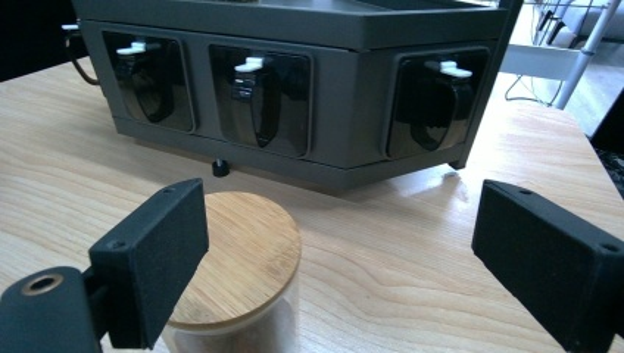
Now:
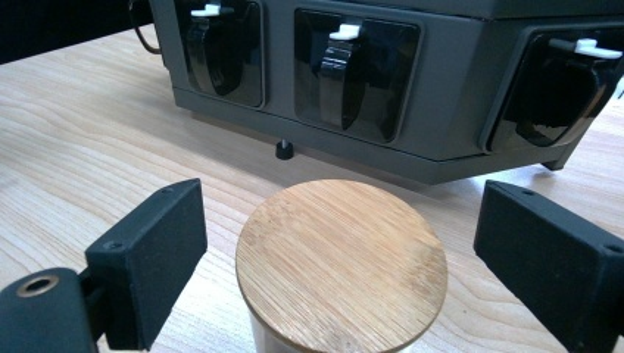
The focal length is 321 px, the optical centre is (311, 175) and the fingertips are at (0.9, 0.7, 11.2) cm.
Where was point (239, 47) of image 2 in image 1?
[166, 79]
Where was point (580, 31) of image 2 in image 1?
[441, 56]
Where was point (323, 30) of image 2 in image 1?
[234, 62]
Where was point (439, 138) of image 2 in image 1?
[343, 150]
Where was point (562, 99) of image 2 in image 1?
[438, 110]
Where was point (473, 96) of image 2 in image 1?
[364, 112]
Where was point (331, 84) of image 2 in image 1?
[244, 109]
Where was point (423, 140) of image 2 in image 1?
[331, 152]
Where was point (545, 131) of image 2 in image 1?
[435, 137]
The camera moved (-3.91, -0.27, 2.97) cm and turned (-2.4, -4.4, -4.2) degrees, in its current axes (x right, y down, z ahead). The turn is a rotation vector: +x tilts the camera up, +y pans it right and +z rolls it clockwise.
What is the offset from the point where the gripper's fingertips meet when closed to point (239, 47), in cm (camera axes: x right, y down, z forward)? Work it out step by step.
Match in image 1: (166, 79)
Lens distortion: small
Without the rotation = (166, 79) rotated by (2.4, 4.4, 4.2) degrees = (201, 58)
Shift in x = 201 - 239 = -38 px
Pixels from centre = 201 - 311 = -110 px
Depth = (focal length * move right - pixels from centre * move ahead) / shift = (321 * (-3.91) - (-110) * 2.97) / (-38) = (-1255.11 - (-326.7)) / (-38) = -928.41 / (-38) = 24.4 cm
Right of the camera = (x - centre x) * depth / focal length = (239 - 311) * 24.4 / 321 = -5.5 cm
Down from the camera = (y - centre y) * depth / focal length = (47 - 175) * 24.4 / 321 = -9.7 cm
From the fingertips = (right, down, depth) - fingertips = (-5.5, -9.7, 24.4) - (0.9, 0.7, 11.2) = (-6.4, -10.4, 13.2) cm
Between the fingers? no
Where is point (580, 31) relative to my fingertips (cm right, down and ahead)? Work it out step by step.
Match in image 1: (441, 56)
Lens distortion: small
Without the rotation = (441, 56) rotated by (2.4, 4.4, 4.2) degrees = (483, 47)
Shift in x = 483 - 580 = -97 px
Pixels from centre = 483 - 311 = 172 px
Depth = (focal length * move right - pixels from centre * move ahead) / shift = (321 * (-3.91) - 172 * 2.97) / (-97) = (-1255.11 - 510.84) / (-97) = -1765.95 / (-97) = 18.2 cm
Right of the camera ≈ 15.4 cm
Down from the camera ≈ -8.3 cm
From the fingertips = (right, down, depth) - fingertips = (15.4, -8.3, 18.2) - (0.9, 0.7, 11.2) = (14.5, -9.0, 7.0) cm
Between the fingers? no
